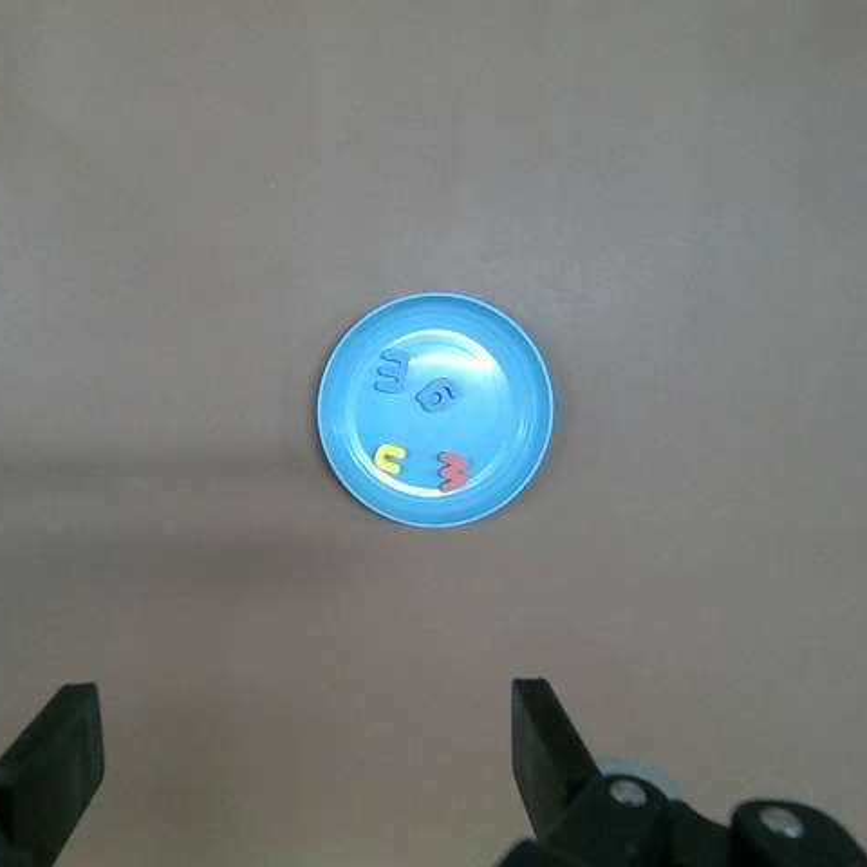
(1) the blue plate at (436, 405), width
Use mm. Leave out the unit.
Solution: 195
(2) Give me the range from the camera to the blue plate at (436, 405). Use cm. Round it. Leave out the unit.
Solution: 60
